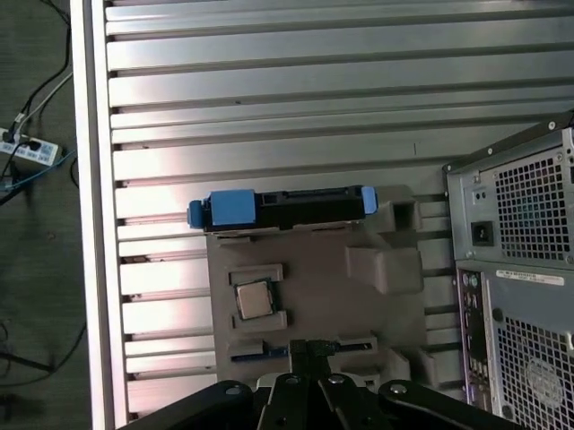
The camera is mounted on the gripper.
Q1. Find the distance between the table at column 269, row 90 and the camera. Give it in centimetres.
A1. It's about 38.4 cm away.

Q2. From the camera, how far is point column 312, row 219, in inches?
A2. It's 8.7 in away.

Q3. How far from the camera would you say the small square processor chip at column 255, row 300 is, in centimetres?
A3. Somewhere near 35.0 cm.

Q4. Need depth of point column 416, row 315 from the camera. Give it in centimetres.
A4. Its depth is about 36.9 cm.

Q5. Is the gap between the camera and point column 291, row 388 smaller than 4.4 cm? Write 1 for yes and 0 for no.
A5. 0

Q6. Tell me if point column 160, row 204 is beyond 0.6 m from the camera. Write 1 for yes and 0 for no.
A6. 0

